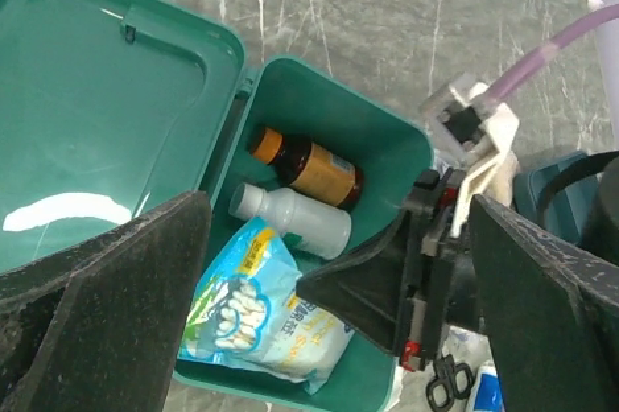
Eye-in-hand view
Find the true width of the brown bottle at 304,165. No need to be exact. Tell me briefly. About 0.04 metres.
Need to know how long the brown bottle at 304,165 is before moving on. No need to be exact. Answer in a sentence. It measures roughly 0.11 metres.
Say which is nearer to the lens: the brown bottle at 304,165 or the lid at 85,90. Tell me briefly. Should be the lid.
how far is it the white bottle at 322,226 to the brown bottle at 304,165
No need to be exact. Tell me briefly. 0.05 metres
